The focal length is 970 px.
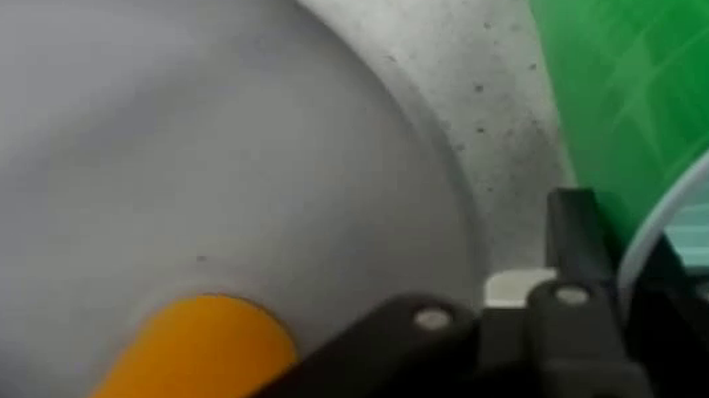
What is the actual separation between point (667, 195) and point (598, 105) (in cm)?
3.7

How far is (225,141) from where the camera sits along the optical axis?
0.31m

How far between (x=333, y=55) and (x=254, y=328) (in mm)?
92

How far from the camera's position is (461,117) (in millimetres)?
305

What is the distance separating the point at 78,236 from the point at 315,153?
0.283 feet

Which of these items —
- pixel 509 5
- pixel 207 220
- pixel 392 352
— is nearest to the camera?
pixel 392 352

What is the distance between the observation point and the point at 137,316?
1.113ft

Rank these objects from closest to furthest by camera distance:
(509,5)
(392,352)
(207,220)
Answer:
1. (392,352)
2. (509,5)
3. (207,220)

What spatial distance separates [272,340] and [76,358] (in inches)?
2.99

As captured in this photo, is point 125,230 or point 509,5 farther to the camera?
point 125,230

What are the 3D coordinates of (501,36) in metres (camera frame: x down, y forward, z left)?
(-0.050, 0.294, -0.045)

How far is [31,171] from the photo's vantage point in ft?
1.06

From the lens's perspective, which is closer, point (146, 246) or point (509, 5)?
point (509, 5)

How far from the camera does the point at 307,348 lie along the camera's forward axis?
1.101 feet

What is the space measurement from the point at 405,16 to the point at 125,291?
13.3cm

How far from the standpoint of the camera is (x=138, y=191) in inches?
12.68

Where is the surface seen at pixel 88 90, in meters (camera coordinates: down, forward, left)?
(-0.034, 0.311, 0.083)

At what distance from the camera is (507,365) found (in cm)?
12.2

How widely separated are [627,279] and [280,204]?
7.38 inches

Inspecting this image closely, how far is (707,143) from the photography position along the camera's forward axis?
13.3 cm

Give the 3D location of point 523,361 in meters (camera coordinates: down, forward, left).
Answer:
(0.020, 0.122, -0.021)

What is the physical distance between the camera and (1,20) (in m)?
0.30
